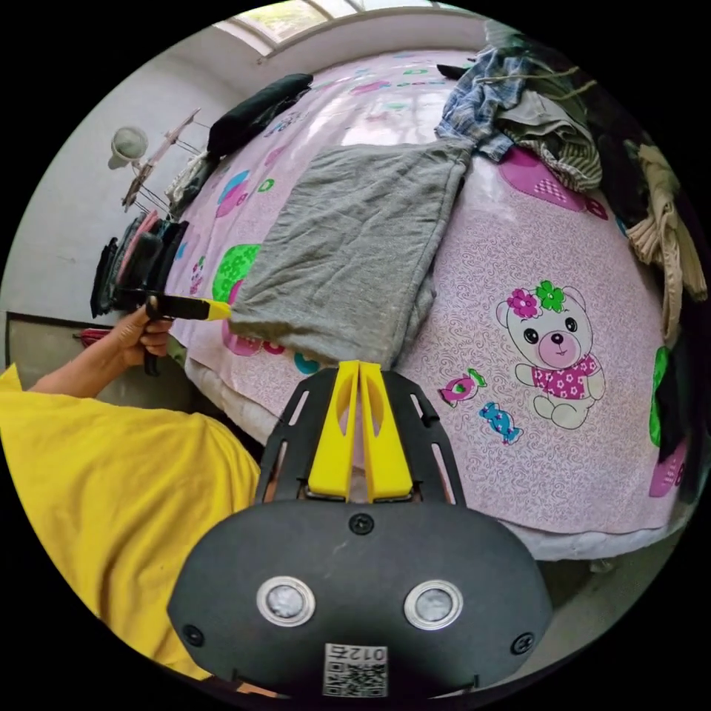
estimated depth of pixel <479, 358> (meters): 0.175
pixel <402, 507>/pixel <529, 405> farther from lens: pixel <529, 405>
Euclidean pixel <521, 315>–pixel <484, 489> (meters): 0.173
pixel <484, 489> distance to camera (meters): 0.159
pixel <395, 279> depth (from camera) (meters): 0.194
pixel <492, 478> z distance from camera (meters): 0.158
